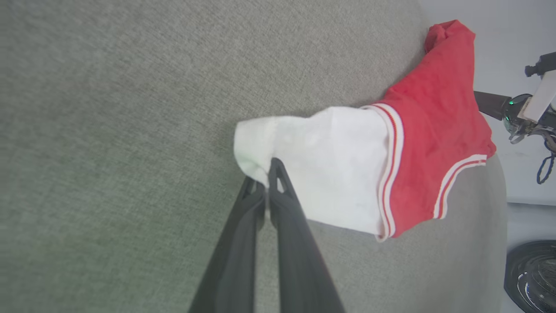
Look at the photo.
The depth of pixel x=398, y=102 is 6.6 inches.
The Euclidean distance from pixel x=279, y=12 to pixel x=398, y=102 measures 4.4 inches.
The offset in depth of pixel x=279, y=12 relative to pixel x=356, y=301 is -1.5 inches.
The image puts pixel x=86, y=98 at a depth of 3.5 inches.
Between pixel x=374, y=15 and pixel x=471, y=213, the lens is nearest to pixel x=374, y=15.
